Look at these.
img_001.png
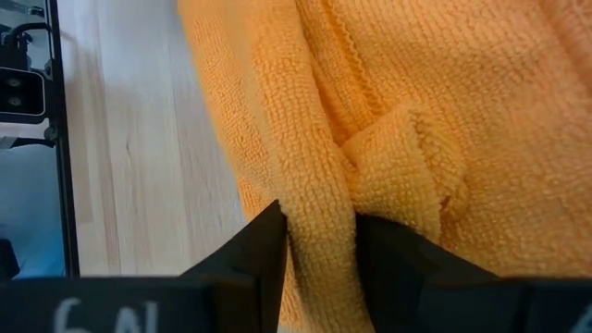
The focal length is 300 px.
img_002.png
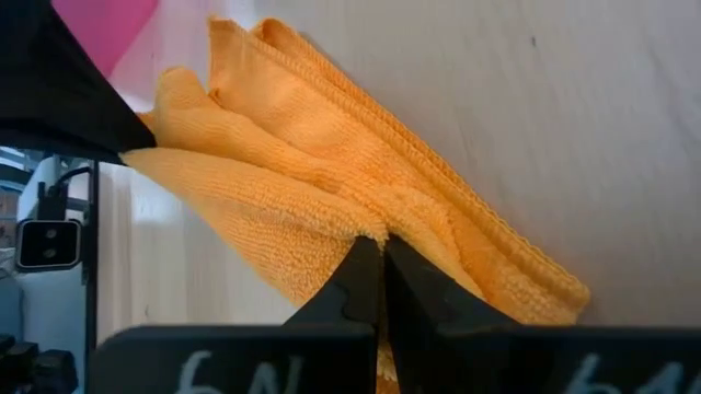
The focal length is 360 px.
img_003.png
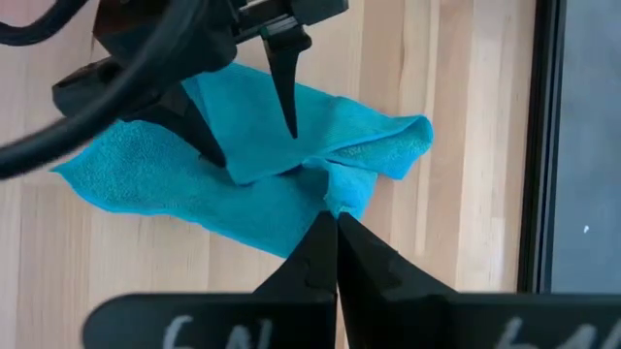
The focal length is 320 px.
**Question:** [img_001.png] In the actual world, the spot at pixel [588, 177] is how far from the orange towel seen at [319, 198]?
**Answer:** 6.7 centimetres

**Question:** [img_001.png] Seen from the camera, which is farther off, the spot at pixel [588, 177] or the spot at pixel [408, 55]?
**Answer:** the spot at pixel [408, 55]

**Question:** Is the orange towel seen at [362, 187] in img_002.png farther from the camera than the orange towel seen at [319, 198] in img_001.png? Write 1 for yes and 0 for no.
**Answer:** 1

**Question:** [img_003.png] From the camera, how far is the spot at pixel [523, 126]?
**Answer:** 39.5 centimetres

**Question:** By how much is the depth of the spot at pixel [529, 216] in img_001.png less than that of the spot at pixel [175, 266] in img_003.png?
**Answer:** 20.2 centimetres

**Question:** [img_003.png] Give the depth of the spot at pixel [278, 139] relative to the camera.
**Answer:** 28.9 centimetres

